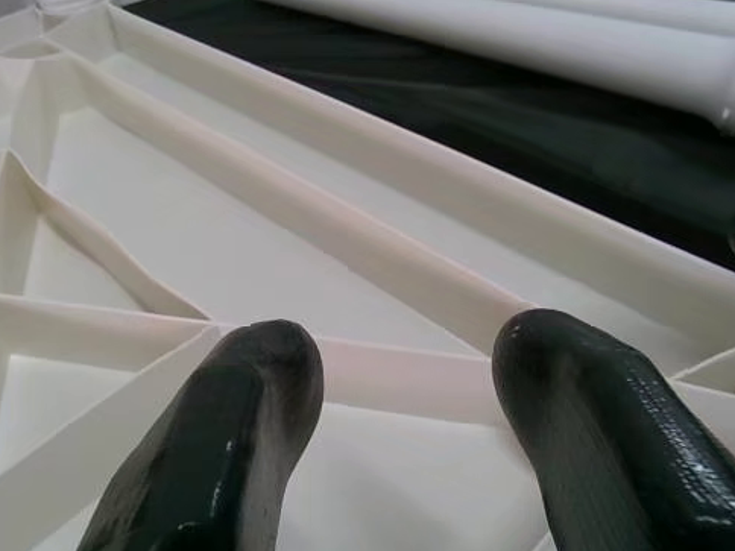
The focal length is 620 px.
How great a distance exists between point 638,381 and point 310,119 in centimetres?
25.9

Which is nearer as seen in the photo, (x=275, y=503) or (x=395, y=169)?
(x=275, y=503)

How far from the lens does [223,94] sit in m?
0.345

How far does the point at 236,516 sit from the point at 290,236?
201mm

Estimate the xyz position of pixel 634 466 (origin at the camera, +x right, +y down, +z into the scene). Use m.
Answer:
(0.027, 0.019, 0.061)

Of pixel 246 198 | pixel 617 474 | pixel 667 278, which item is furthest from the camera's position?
pixel 246 198

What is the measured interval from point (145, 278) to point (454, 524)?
0.464ft

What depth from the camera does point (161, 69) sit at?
1.265ft

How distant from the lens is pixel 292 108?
31.2cm

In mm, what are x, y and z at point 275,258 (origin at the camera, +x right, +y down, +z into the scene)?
(-36, -6, 245)

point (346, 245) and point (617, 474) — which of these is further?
point (346, 245)

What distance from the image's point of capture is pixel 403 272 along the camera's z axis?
22.2 centimetres

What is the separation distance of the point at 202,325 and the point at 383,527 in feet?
0.274

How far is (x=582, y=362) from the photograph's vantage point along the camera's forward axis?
7.6 cm

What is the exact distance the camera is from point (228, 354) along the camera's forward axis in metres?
0.080

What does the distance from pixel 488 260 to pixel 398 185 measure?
5.8 cm

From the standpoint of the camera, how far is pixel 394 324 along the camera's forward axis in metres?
0.214

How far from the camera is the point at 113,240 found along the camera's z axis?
0.786 feet

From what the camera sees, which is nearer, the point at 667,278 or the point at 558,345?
the point at 558,345

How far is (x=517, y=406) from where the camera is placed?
9.4cm

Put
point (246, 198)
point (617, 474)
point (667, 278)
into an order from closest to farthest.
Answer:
point (617, 474), point (667, 278), point (246, 198)

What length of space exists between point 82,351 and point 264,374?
0.145 meters

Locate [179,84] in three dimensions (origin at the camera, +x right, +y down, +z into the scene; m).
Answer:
(-0.114, -0.116, 0.374)
